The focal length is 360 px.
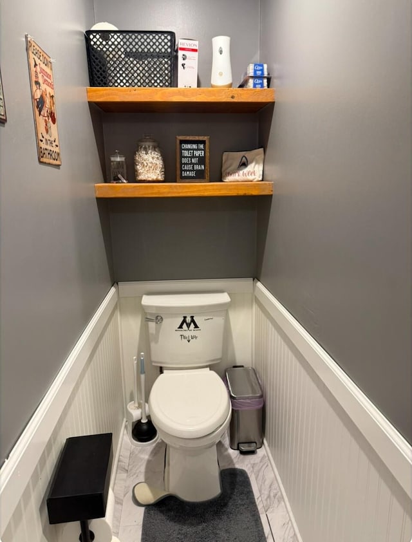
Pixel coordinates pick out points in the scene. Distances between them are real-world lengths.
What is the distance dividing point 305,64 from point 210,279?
118 cm

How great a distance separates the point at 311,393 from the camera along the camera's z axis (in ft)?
4.10

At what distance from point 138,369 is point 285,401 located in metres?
0.93

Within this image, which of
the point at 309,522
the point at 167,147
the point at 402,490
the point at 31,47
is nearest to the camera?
the point at 402,490

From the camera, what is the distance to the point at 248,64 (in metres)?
1.81

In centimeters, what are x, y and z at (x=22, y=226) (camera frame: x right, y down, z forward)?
(-42, -10, 83)

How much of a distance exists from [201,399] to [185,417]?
140mm

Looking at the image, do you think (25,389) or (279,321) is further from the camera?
(279,321)

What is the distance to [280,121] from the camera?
60.2 inches

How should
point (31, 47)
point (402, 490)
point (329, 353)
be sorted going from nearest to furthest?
point (402, 490), point (31, 47), point (329, 353)

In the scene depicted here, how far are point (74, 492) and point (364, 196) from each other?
1003 millimetres

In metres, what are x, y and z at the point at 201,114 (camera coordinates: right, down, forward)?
(-0.03, -0.81, 1.87)

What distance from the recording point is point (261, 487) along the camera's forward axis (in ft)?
5.54

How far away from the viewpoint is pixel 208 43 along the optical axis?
1.77 m

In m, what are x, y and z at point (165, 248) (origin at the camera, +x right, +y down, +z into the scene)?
(-0.22, -0.12, 2.01)

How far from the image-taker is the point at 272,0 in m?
1.56

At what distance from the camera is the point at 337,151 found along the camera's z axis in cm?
102

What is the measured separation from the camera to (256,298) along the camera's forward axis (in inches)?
80.4

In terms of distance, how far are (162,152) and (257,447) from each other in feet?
5.36

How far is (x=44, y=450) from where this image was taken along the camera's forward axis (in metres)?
0.87

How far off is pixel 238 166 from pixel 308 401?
3.92ft

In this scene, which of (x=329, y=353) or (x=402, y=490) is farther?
(x=329, y=353)

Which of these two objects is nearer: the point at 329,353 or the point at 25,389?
the point at 25,389
